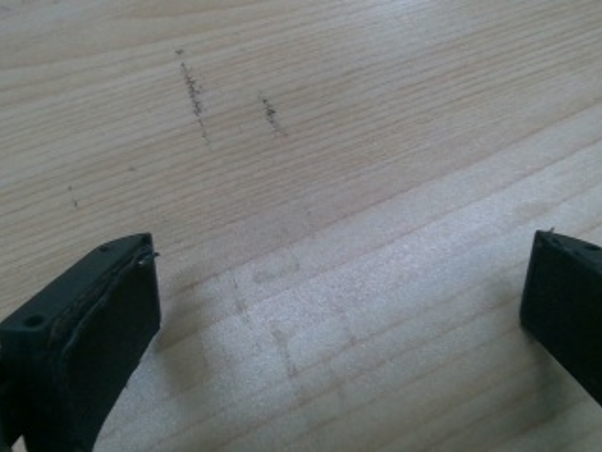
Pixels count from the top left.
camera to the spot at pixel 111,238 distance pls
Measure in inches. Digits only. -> 4.5
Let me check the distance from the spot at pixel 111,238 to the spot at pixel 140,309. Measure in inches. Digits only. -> 1.6
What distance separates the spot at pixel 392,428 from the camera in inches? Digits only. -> 3.7
